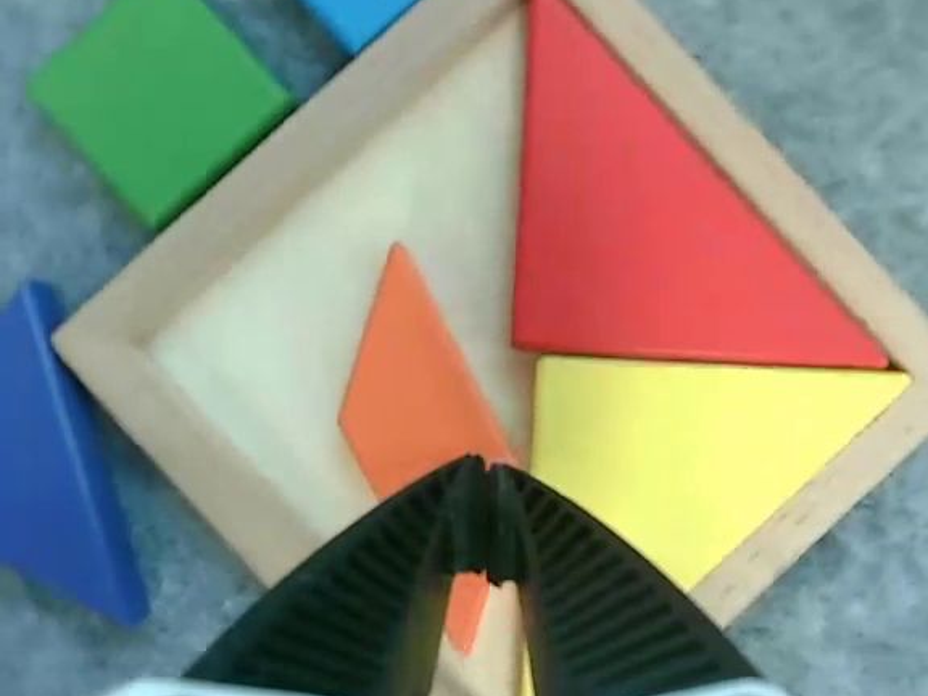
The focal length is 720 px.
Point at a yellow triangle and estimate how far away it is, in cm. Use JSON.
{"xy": [693, 456], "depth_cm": 13.2}
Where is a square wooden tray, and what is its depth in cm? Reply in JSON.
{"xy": [211, 263], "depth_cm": 13.3}
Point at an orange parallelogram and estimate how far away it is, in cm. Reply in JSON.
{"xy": [411, 381], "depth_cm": 13.6}
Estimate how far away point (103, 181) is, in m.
0.14
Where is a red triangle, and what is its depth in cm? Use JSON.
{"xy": [645, 245], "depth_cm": 13.4}
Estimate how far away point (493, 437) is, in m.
0.14
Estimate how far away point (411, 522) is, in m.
0.10
